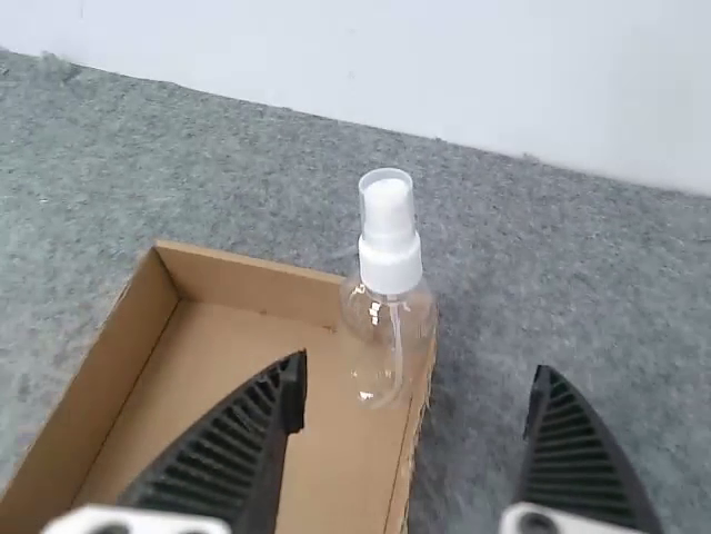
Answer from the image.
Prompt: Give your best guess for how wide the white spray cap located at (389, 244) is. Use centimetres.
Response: Around 2.0 centimetres across.

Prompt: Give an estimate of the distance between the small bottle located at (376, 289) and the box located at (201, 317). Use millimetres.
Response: Close to 157 millimetres.

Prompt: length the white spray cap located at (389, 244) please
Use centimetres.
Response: 4.7 centimetres end to end.

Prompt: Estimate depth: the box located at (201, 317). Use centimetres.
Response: Close to 30.4 centimetres.

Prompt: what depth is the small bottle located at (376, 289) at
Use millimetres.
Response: Roughly 188 millimetres from the viewpoint.

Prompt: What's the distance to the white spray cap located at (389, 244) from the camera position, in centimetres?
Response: I'd estimate 17.3 centimetres.

